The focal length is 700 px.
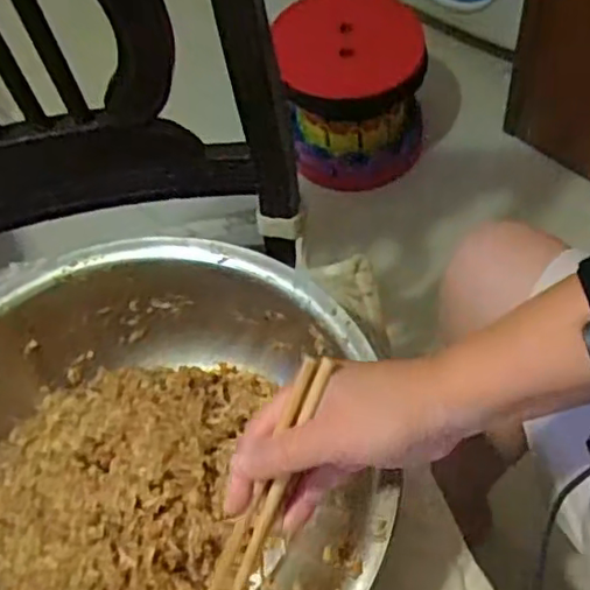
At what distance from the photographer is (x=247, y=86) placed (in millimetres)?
598

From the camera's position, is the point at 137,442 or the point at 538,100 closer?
the point at 137,442

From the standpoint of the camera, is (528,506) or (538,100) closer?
(528,506)

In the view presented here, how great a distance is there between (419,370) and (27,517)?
31.1cm

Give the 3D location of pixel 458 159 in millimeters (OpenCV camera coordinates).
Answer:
(294, -238, 1249)

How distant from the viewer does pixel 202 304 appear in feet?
1.899

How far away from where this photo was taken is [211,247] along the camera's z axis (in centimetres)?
53.7

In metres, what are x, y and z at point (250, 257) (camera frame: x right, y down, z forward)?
(-0.030, -0.026, 0.530)

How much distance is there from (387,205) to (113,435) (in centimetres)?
80.3

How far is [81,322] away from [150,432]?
0.114 meters

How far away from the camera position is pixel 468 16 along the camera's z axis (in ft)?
4.258

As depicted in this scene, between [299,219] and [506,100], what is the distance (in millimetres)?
829

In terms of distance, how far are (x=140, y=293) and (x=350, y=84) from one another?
0.657m

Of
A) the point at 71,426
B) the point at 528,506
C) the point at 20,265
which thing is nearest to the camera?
the point at 71,426

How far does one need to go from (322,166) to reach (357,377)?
897 mm

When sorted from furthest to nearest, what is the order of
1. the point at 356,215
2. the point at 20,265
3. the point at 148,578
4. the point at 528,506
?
1. the point at 356,215
2. the point at 528,506
3. the point at 20,265
4. the point at 148,578

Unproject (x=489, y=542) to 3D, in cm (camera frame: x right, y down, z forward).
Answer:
(25.5, 32.6, 87.0)

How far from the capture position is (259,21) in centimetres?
58.4

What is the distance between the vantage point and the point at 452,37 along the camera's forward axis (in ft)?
4.608

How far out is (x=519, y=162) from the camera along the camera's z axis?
1.255 meters

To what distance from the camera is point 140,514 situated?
49.5 cm

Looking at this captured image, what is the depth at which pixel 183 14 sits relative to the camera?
1.817ft

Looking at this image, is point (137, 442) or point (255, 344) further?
point (255, 344)
